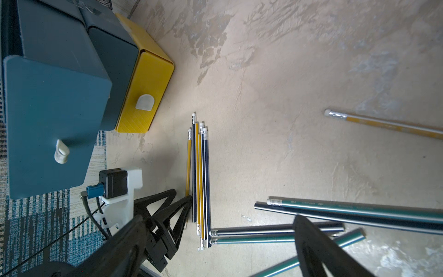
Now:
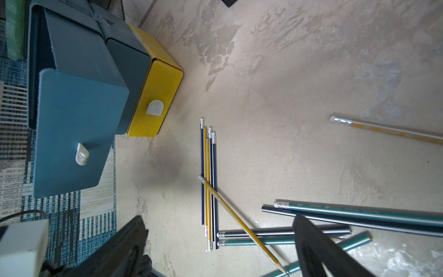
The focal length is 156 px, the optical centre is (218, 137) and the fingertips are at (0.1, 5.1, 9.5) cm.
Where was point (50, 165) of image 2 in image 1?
[26, 163]
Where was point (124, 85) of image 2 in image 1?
[107, 76]
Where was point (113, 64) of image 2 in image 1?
[94, 54]
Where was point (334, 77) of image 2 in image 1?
[329, 69]
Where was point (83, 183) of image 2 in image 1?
[65, 182]
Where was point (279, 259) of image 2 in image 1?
[272, 257]
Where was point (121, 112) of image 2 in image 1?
[104, 106]
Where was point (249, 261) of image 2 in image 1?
[242, 259]
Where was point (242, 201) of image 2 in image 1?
[234, 199]
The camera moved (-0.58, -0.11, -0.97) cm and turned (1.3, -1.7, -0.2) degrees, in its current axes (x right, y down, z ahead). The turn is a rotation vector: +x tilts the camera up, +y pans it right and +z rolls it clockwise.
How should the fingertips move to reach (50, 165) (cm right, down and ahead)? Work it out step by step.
Same point in image 1: (26, 163)
Lens distortion: small
Corrected for the turn = (26, 163) rotated by (-1.3, 1.7, 0.2) degrees = (36, 165)
Disparity in x = 36 - 50 = -14 px
Pixels from centre = 36 - 218 = -182 px
Depth = (focal length × move right - pixels from centre × move ahead) / disparity = (156 × (-0.58) - (-182) × (-0.97)) / (-14) = (-90.48 - 176.54) / (-14) = -267.02 / (-14) = 19.1 cm
Right of the camera = (x - centre x) × depth / focal length = (50 - 218) × 19.1 / 156 = -20.6 cm
Down from the camera = (y - centre y) × depth / focal length = (165 - 137) × 19.1 / 156 = 3.4 cm
From the fingertips = (right, down, depth) - fingertips = (-20.6, 3.4, 19.1) - (0.1, 5.1, 9.5) = (-20.7, -1.7, 9.6) cm
Between the fingers? no
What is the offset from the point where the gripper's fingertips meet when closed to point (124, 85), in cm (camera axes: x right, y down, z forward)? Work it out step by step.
Same point in image 1: (107, 76)
Lens distortion: small
Corrected for the turn = (107, 76) rotated by (-1.3, 1.7, 0.2) degrees = (115, 81)
Disparity in x = 115 - 124 = -9 px, too small to triangulate
Estimated depth ≈ 18.5 cm
Right of the camera ≈ -11.1 cm
Down from the camera ≈ -5.8 cm
From the fingertips = (right, down, depth) - fingertips = (-11.1, -5.8, 18.5) - (0.1, 5.1, 9.5) = (-11.2, -10.9, 9.0) cm
Between the fingers? no
